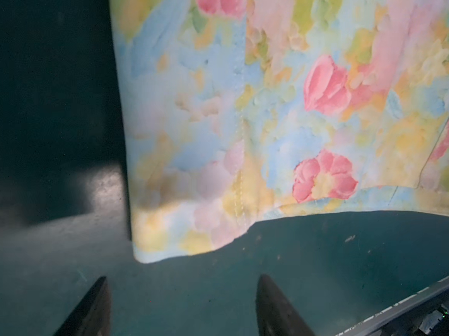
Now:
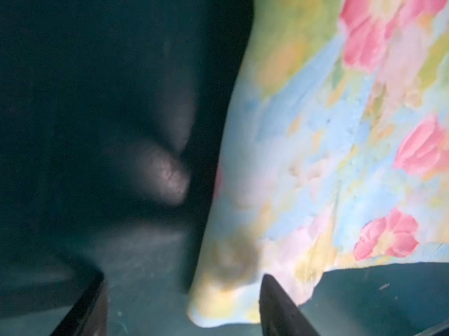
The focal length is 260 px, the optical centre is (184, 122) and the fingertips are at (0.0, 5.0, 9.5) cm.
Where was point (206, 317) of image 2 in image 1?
[145, 251]
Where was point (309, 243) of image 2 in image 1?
[229, 178]
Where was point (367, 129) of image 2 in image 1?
[258, 71]
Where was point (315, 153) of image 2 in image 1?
[203, 90]
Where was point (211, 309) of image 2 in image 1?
[146, 242]
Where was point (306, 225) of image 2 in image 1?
[219, 160]
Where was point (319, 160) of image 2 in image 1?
[211, 97]
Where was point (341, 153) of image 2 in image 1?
[234, 92]
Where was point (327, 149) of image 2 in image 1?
[216, 87]
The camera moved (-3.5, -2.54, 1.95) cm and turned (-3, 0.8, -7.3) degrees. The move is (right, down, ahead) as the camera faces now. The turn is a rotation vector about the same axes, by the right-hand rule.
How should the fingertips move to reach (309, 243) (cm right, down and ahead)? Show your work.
Match in image 1: (229, 178)
Lens distortion: small
With the camera's turn undone = (229, 178) rotated by (3, -0.8, 7.3) degrees = (218, 169)
Disparity in x = 218 - 309 = -91 px
Pixels from centre = 218 - 184 = 34 px
Depth = (focal length * move right - pixels from centre * move ahead) / disparity = (260 * (-3.5) - 34 * 1.95) / (-91) = (-910 - 66.3) / (-91) = -976.3 / (-91) = 10.7 cm
Right of the camera ≈ 5.1 cm
Down from the camera ≈ 4.7 cm
Offset = (right, down, depth) - fingertips = (5.1, 4.7, 10.7) - (0.0, 5.0, 9.5) = (5.1, -0.3, 1.2) cm
Would the fingertips close on that exact spot? no
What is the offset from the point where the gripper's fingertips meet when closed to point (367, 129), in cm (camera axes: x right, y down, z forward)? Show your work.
Match in image 1: (258, 71)
Lens distortion: small
With the camera's turn undone = (258, 71) rotated by (3, -0.8, 7.3) degrees = (262, 67)
Disparity in x = 262 - 367 = -105 px
Pixels from centre = 262 - 184 = 78 px
Depth = (focal length * move right - pixels from centre * move ahead) / disparity = (260 * (-3.5) - 78 * 1.95) / (-105) = (-910 - 152.1) / (-105) = -1062.1 / (-105) = 10.1 cm
Right of the camera = (x - centre x) * depth / focal length = (367 - 184) * 10.1 / 260 = 7.1 cm
Down from the camera = (y - centre y) * depth / focal length = (129 - 122) * 10.1 / 260 = 0.3 cm
Offset = (right, down, depth) - fingertips = (7.1, 0.3, 10.1) - (0.0, 5.0, 9.5) = (7.1, -4.7, 0.6) cm
Would the fingertips close on that exact spot? no
